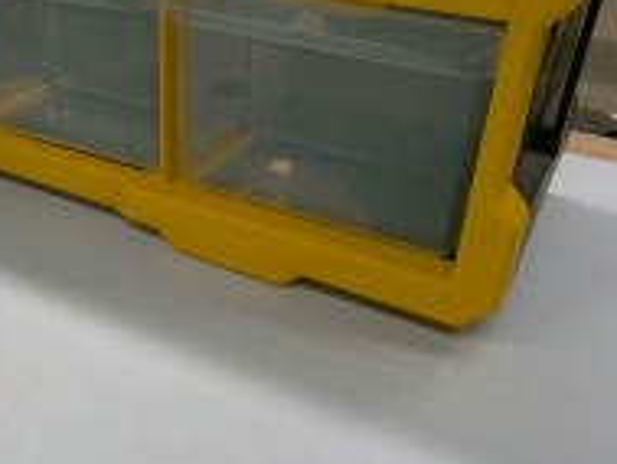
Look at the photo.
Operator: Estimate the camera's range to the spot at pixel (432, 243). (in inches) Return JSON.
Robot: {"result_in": 9.9}
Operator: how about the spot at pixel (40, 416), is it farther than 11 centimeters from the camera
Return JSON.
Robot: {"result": true}
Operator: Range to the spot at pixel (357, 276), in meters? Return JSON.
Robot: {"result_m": 0.252}
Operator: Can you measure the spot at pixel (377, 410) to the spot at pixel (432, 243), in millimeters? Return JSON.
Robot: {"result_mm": 64}
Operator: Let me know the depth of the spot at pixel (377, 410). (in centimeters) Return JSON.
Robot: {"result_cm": 21.8}
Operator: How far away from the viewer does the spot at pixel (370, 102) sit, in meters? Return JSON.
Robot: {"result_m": 0.239}
